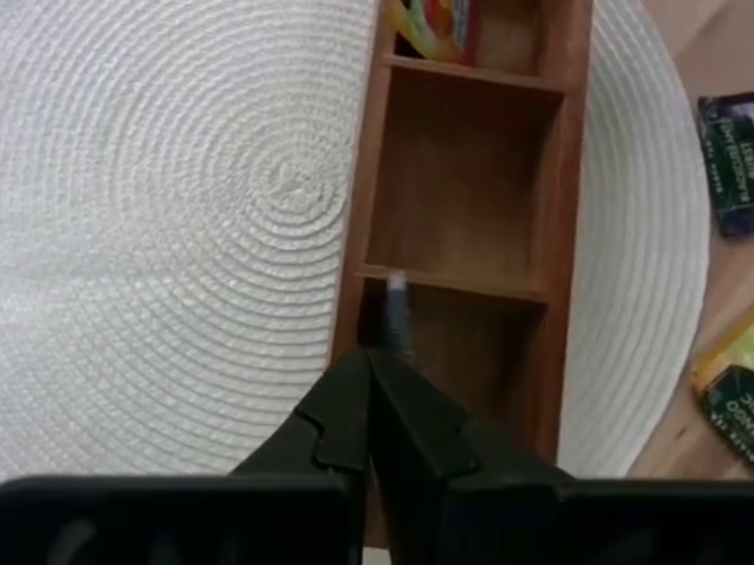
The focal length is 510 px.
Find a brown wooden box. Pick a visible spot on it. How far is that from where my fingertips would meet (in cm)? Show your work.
Where the fingertips would meet: at (374, 375), depth ≈ 11.0 cm
Brown wooden box: at (465, 193), depth ≈ 21.5 cm
Ahead = object depth - fingertip depth = 21.5 - 11.0 = 10.5 cm
Right of the fingertips ≈ 4.8 cm
Down from the fingertips ≈ -5.8 cm
Distance = sqrt(ahead^2 + right^2 + down^2) = sqrt(10.5^2 + 4.8^2 + (-5.8)^2) = 12.9 cm
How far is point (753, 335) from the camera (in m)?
0.223
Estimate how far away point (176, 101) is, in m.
0.234
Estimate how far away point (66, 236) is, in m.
0.223
